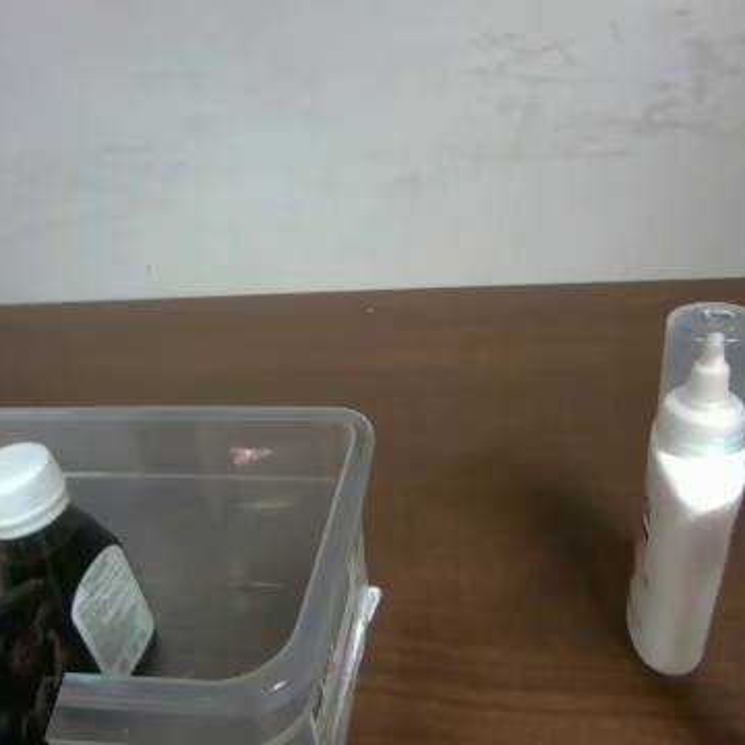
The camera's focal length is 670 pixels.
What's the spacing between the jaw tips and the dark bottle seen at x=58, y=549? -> 194 millimeters
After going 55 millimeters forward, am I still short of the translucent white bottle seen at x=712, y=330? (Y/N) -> Y
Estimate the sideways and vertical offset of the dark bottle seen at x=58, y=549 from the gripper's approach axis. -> 121 millimeters left; 90 millimeters down
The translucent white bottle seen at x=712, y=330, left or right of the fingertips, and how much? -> 106 millimeters right
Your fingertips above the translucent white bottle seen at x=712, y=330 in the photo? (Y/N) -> N
